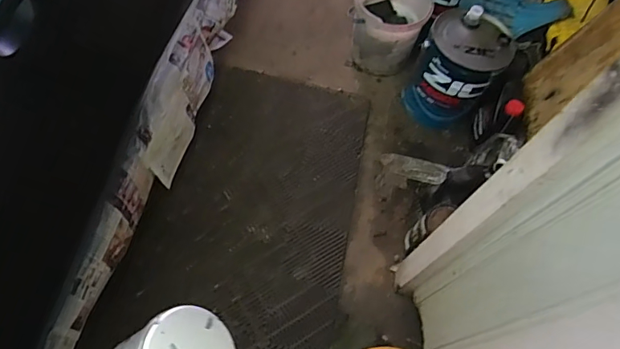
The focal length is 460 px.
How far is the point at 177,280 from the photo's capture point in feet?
4.785

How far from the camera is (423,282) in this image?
4.409 feet

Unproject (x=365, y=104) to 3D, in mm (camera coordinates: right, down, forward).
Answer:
(216, -275, 1811)

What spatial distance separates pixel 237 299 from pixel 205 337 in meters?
1.148

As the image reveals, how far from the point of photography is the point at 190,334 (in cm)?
35.3

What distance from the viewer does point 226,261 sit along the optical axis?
1.510 m

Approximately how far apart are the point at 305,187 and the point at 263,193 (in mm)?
150

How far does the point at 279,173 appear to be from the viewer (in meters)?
1.662

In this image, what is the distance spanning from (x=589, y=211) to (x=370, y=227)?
3.068 feet

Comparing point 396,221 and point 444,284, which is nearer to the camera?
point 444,284

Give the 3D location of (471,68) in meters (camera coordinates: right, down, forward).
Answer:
(0.524, -0.347, 1.529)

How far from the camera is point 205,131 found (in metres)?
1.710

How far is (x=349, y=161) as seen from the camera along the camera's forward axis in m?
1.702

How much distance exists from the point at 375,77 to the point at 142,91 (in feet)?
3.419

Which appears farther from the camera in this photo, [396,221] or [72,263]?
[396,221]

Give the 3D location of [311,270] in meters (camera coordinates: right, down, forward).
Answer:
(0.001, 0.313, 1.520)

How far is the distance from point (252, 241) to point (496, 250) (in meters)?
0.794

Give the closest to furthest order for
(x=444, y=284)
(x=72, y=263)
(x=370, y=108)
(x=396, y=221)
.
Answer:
(x=72, y=263) → (x=444, y=284) → (x=396, y=221) → (x=370, y=108)

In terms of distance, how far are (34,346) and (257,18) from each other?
1.519 metres

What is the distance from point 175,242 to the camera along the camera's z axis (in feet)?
4.934

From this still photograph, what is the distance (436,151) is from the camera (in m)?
1.853

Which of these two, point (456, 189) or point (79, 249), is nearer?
point (79, 249)

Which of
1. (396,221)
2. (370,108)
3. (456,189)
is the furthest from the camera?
(370,108)
